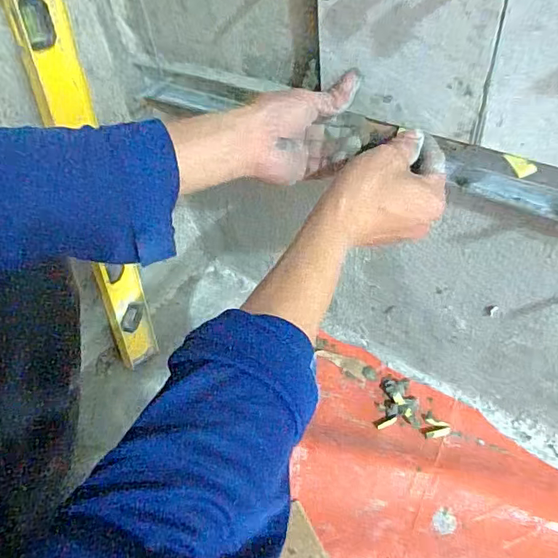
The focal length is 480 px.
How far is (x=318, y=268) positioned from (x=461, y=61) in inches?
7.44

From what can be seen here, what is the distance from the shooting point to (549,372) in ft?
1.670

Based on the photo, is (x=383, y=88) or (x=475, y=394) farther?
(x=475, y=394)

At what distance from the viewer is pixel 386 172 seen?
0.352 metres

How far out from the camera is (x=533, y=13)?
31.3 cm

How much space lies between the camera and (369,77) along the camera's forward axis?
1.357 feet

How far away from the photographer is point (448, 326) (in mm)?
569

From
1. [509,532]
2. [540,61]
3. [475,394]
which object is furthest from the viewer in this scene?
[475,394]

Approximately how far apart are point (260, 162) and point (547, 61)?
0.208 m

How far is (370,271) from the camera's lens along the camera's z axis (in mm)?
596

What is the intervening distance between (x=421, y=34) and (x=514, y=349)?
338mm

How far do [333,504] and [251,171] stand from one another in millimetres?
398

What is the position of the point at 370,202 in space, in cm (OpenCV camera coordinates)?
(6.5, -5.3, 34.4)

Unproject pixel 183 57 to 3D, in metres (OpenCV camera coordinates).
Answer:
(-0.110, -0.253, 0.577)

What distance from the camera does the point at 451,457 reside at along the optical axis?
0.573m

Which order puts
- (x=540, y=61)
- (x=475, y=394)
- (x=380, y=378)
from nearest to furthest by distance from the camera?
(x=540, y=61) → (x=475, y=394) → (x=380, y=378)

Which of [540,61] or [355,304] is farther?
[355,304]

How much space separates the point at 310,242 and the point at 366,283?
0.305 metres

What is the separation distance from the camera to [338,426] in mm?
617

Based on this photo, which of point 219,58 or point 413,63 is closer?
point 413,63

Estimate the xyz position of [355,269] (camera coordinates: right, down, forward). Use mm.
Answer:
(97, -9, 607)

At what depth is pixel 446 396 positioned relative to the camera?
63.8 cm

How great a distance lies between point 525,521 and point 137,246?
0.511m
